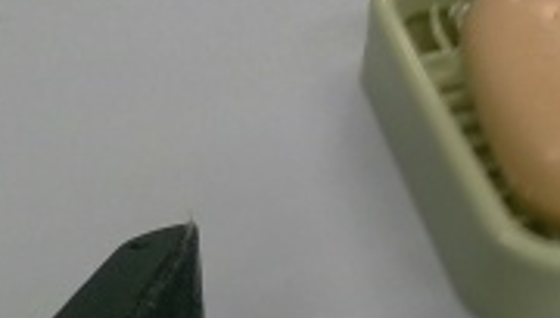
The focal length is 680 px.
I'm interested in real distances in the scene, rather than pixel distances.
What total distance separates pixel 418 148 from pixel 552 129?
38 mm

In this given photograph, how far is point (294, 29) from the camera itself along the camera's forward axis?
0.258 metres

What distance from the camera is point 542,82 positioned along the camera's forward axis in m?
0.175

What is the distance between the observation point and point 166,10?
269 millimetres

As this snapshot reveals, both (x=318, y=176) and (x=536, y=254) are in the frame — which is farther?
(x=318, y=176)

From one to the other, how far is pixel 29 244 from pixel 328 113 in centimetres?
10.0

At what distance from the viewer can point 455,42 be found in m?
0.228

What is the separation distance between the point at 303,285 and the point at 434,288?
0.036 metres

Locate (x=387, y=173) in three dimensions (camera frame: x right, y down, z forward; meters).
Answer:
(0.034, 0.005, 0.209)

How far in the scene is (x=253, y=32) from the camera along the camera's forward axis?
0.257 meters

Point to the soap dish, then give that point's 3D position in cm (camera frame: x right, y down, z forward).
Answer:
[415, 123], at (3.9, -1.0, 19.0)

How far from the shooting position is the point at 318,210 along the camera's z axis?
0.201 m

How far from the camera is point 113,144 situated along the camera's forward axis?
22.3 cm

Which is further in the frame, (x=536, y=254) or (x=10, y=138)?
(x=10, y=138)

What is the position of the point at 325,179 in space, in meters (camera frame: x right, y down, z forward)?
(0.014, 0.007, 0.209)

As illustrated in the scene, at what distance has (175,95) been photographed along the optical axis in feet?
0.778
